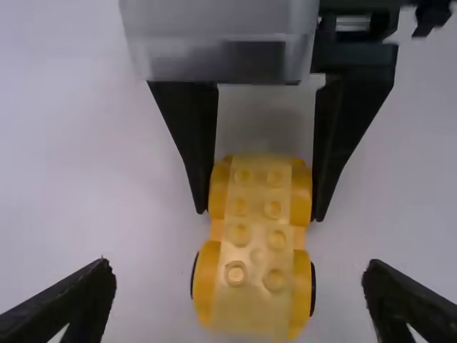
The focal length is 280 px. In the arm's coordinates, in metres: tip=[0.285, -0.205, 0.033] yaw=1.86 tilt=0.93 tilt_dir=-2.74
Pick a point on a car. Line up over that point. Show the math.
Car: at (257, 236)
Spot straight below the gripper: (246, 283)
Gap right in the image ≈ 0.005 m
Gap up in the image ≈ 0.020 m
Image right, in the arm's axes = (cos(yaw), sin(yaw)) = (cos(1.86), sin(1.86)) = (-0.285, 0.958)
Image up, in the arm's axes = (-sin(yaw), cos(yaw)) = (-0.958, -0.285)
Move = gap right × image right + gap up × image up = 0.005 × (-0.285, 0.958) + 0.020 × (-0.958, -0.285) = (-0.021, -0.001) m
Target = tip + move = (0.285, -0.205) + (-0.021, -0.001) = (0.264, -0.206) m
Length of the move = √((-0.021)² + (-0.001)²) = 0.021 m
Lined up already (within 0.02 m)? 0.021 ≥ 0.02, so no
